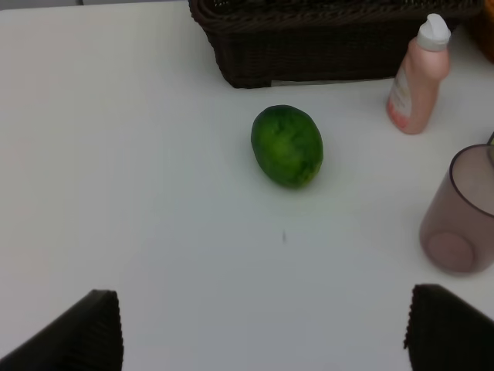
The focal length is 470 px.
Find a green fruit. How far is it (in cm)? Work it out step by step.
Position in the image: (287, 146)
Edge pixels: (276, 105), (299, 188)
Apparent span = sqrt((299 - 276)^2 + (188 - 105)^2) = 86 px
True span: about 8.2 cm
Distance = focal length * true span / apparent span = 470 * 8.2 / 86 = 44.8 cm
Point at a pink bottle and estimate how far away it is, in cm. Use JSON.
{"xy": [418, 86], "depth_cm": 44.5}
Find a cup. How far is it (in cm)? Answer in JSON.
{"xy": [463, 217], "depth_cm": 33.7}
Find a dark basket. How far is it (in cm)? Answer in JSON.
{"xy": [309, 46], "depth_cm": 48.4}
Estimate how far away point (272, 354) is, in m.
0.358
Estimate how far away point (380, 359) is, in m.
0.357
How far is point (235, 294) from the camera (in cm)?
38.7
